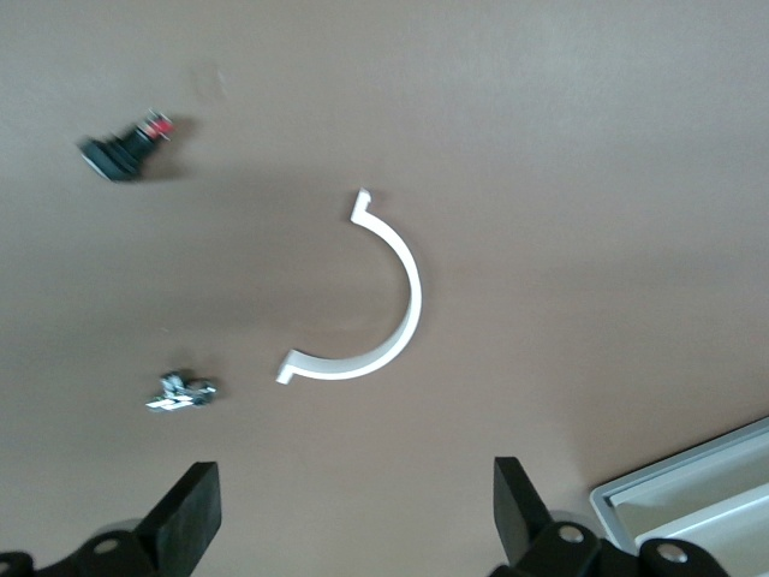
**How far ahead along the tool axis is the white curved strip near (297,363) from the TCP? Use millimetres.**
269mm

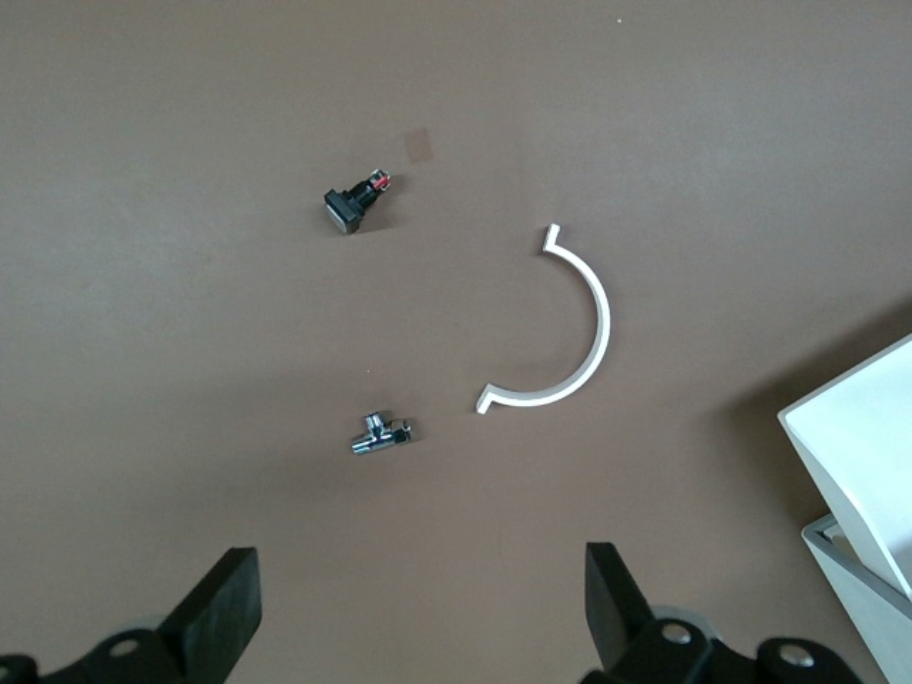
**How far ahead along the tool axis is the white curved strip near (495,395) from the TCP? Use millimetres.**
373mm

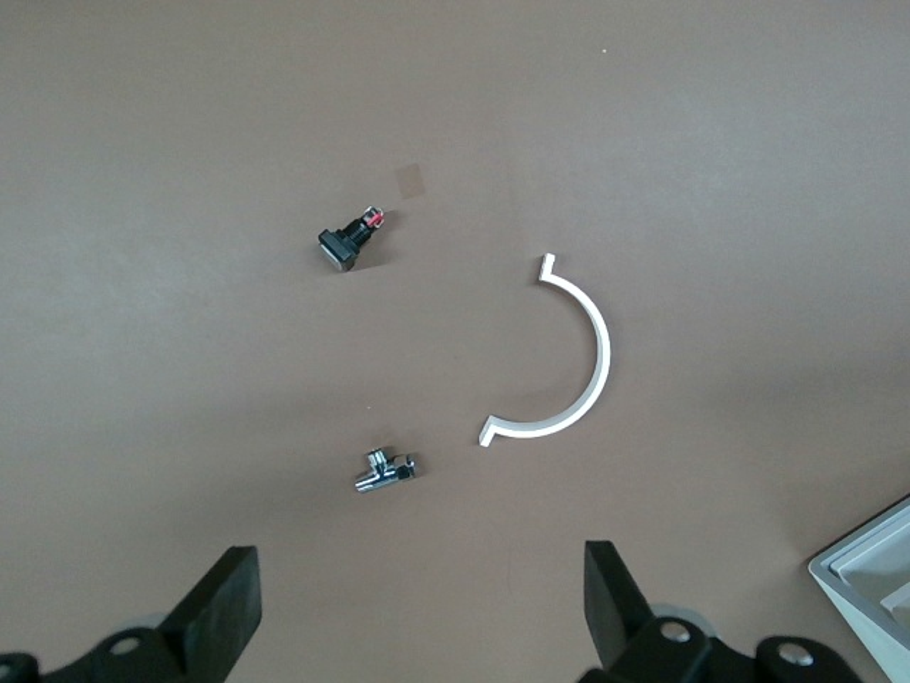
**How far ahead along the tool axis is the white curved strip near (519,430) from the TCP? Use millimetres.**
368mm

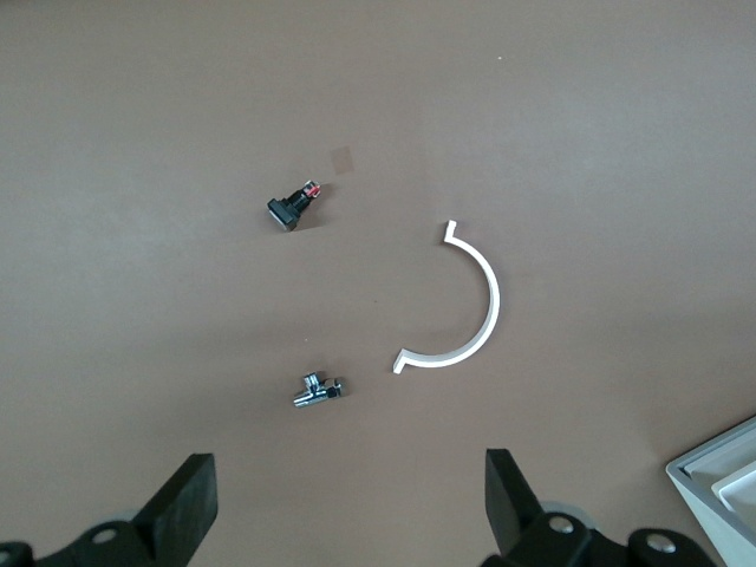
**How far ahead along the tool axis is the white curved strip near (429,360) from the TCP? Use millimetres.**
386mm

